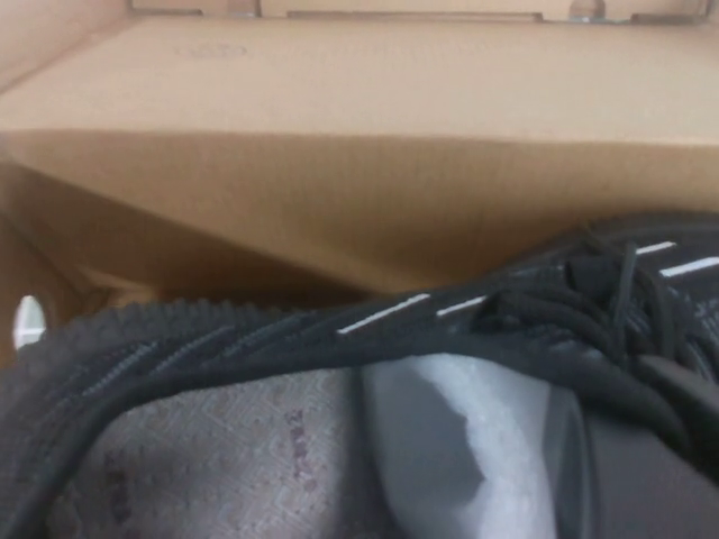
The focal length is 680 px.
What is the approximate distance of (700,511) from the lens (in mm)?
70

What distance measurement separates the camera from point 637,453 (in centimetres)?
8.3

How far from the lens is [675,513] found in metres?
0.069

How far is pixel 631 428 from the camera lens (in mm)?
90

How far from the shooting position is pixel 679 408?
97mm

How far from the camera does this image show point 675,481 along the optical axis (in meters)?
0.077
